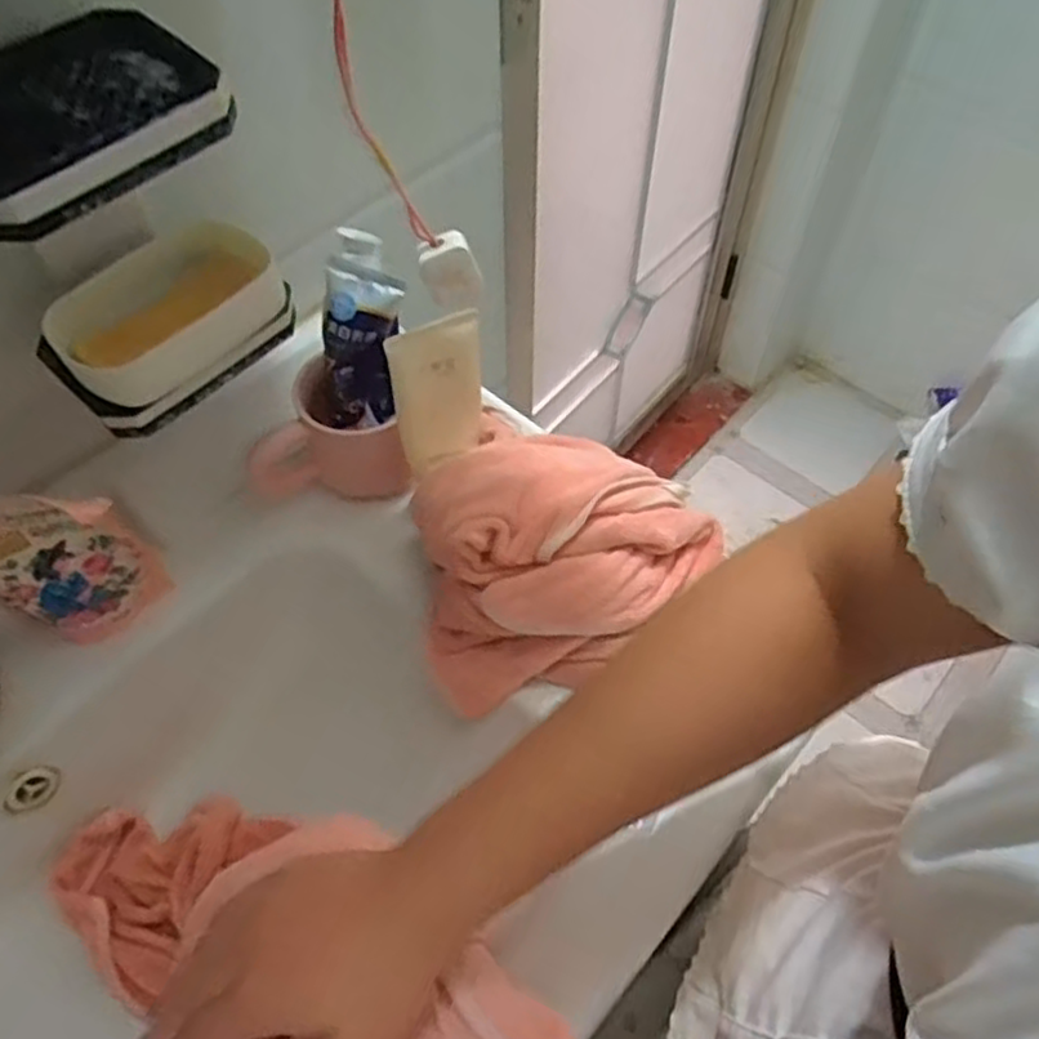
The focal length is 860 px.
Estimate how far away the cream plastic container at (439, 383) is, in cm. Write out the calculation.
Edge pixels: (429, 322), (452, 456)
Actual span ≈ 8.6 cm
Span in pixels = √((452 - 429)² + (456 - 322)²) = 136 px
Distance from the camera = focal length · actual span / span in pixels = 860 · 8.6 / 136 = 54.4 cm
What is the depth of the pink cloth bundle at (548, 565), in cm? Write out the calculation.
Edge pixels: (444, 694), (681, 487)
Actual span ≈ 20.2 cm
Span in pixels = √((681 - 444)² + (694 - 487)²) = 315 px
Distance from the camera = focal length · actual span / span in pixels = 860 · 20.2 / 315 = 55.1 cm
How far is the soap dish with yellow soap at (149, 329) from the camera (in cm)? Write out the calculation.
Edge pixels: (68, 391), (270, 253)
Actual span ≈ 13.8 cm
Span in pixels = √((270 - 68)² + (391 - 253)²) = 245 px
Distance from the camera = focal length · actual span / span in pixels = 860 · 13.8 / 245 = 48.4 cm
